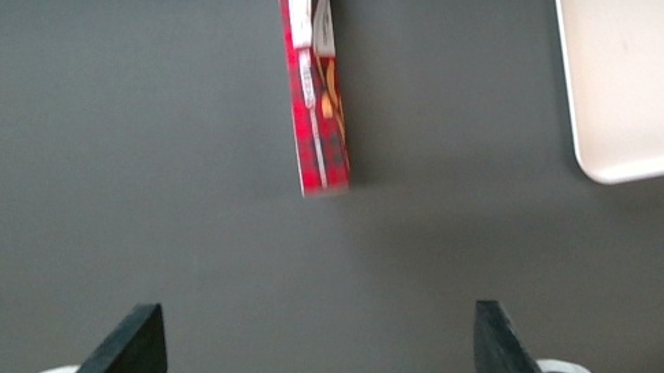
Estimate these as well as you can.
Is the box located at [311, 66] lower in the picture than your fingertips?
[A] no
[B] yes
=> [A]
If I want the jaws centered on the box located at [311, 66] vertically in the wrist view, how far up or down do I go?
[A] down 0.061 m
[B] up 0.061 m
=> [B]
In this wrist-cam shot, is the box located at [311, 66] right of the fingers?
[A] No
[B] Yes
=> [A]
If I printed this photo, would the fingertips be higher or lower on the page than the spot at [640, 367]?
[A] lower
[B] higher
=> [B]
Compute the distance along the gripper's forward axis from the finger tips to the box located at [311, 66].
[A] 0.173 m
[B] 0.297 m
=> [B]
